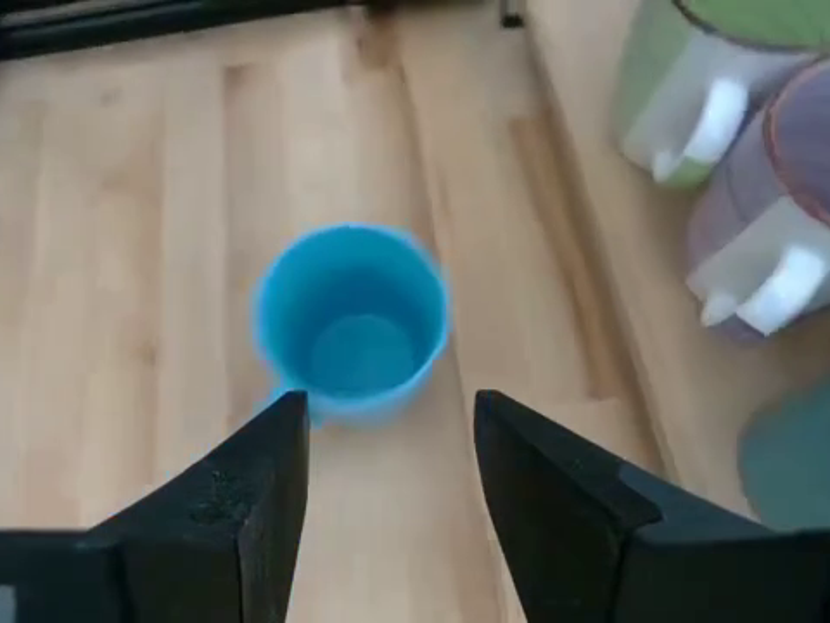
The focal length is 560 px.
### Horizontal and vertical move so the jaws point at the white handle near (x=682, y=166) (mm)?
138 millimetres right and 31 millimetres up.

### Do I correct left or right to get aligned with the green mug near (x=716, y=51)?
Right.

### How far left or right of the fingertips is the blue mug near (x=351, y=314) (mm)?
8 millimetres left.

### tcp to the blue mug near (x=351, y=314) along the approach axis, how far
[mm]
226 millimetres.

### Find the gripper-frame vertical offset from the pointing axis to the green mug near (x=716, y=51). [mm]
78 millimetres up.

### how far ahead along the gripper direction is the green mug near (x=716, y=51)
[mm]
158 millimetres.

